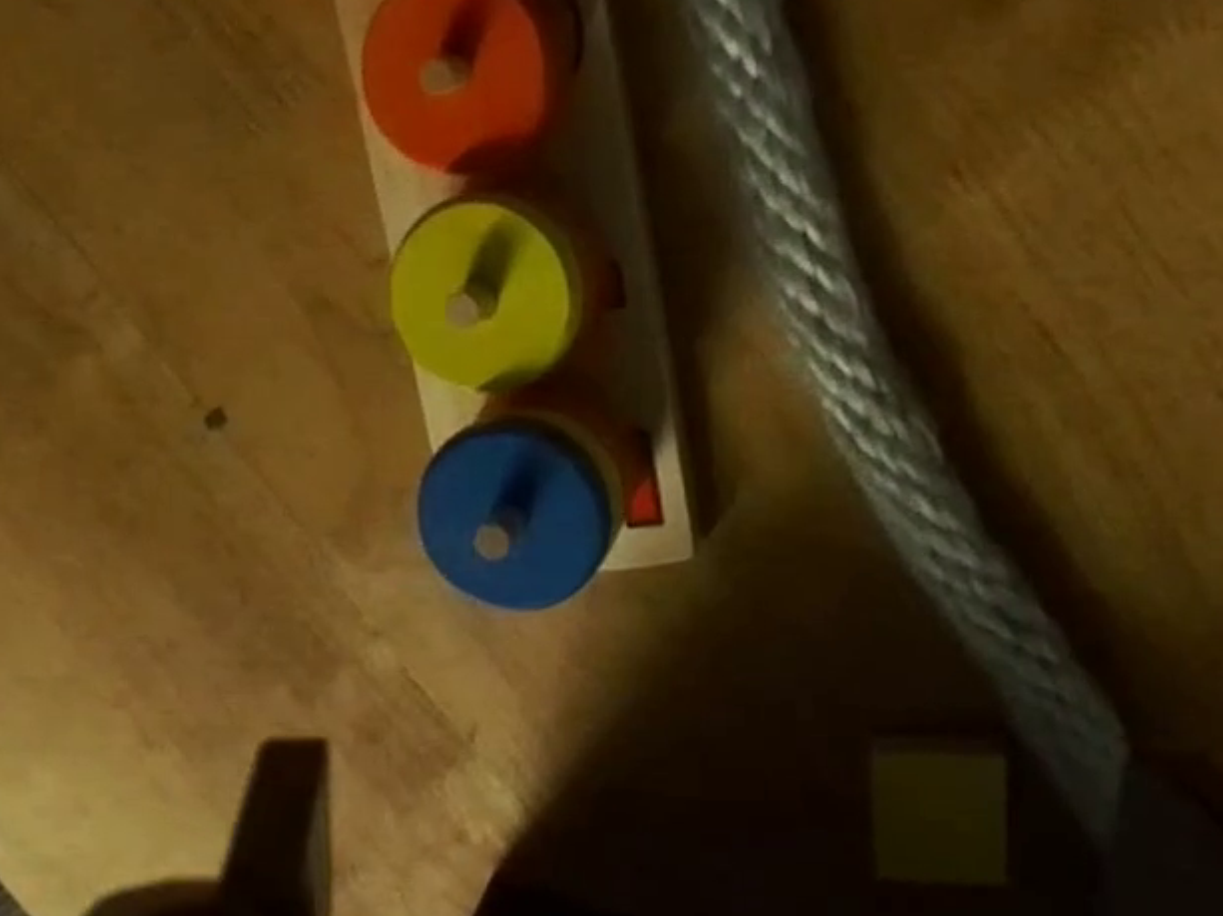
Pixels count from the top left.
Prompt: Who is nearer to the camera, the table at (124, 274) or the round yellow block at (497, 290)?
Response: the round yellow block

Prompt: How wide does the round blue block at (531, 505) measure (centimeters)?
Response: 3.6 centimeters

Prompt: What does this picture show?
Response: It shows a wooden peg toy with colourful round pieces next to a thick, pale rope on a wooden surface.

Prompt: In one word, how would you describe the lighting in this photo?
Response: Dim

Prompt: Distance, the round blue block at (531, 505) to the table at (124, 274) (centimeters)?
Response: 12.3 centimeters

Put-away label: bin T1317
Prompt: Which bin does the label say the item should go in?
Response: Bin T1317

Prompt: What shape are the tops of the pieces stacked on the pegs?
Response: They are round.

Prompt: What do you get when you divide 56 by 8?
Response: Dividing 56 by 8 gives 7.

